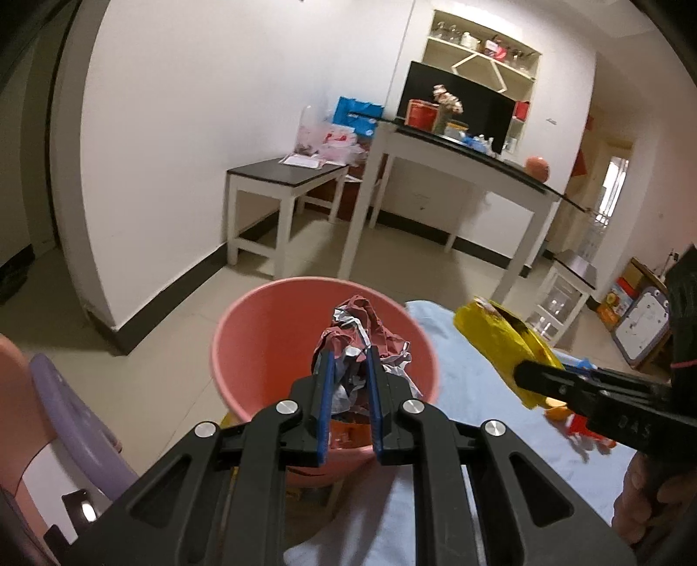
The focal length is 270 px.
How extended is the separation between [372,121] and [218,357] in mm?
1861

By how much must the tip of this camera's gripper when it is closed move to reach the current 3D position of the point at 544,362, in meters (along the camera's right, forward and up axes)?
(0.127, 0.005, -0.015)

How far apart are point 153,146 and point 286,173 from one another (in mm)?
586

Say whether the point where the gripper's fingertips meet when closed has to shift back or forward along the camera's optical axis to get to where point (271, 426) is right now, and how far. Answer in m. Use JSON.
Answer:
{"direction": "back", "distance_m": 0.064}

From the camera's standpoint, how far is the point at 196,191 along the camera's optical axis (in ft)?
2.618

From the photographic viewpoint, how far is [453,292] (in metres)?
1.478

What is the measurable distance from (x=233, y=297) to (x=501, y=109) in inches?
72.28

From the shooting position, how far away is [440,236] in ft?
6.529

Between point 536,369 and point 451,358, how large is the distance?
0.186 metres

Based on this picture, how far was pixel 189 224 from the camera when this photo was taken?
32.64 inches

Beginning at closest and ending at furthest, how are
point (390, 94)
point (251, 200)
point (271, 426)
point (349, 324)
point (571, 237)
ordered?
point (271, 426) → point (349, 324) → point (251, 200) → point (390, 94) → point (571, 237)

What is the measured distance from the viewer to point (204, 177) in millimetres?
806

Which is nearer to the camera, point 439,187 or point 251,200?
point 251,200

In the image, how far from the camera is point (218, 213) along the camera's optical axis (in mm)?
987

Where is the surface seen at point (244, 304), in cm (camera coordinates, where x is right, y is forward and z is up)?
(-11.4, 27.6, -2.0)

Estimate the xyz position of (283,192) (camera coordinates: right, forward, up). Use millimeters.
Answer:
(-244, 930, 351)

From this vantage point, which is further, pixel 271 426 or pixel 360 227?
pixel 360 227

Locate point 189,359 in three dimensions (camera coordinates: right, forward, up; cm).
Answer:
(-50.5, 71.6, -22.9)

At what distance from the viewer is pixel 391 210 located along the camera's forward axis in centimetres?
199.2

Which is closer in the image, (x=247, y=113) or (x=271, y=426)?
(x=271, y=426)

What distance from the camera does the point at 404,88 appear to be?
1.290 m

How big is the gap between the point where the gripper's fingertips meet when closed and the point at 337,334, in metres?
0.014

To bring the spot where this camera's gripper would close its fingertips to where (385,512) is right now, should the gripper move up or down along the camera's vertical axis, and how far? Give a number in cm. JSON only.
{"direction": "down", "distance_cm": 14.4}

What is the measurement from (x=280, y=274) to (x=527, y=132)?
6.486 ft

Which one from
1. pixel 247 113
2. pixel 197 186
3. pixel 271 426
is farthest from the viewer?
pixel 247 113

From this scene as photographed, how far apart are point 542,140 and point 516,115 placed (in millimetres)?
279

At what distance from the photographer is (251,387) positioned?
307 mm
